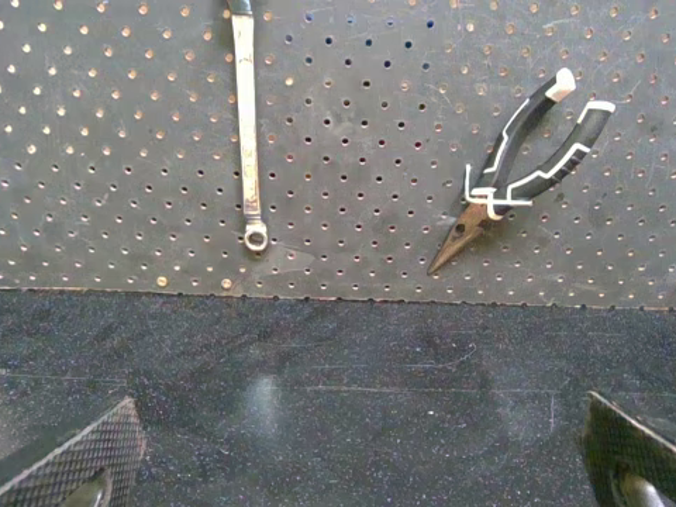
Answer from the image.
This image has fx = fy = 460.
Estimate the distance from the camera to the pegboard located at (76, 168). In inches, please. Return JSON. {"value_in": 13.1}
Give me the depth of the wrench. In inches, please. Return JSON. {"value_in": 12.4}
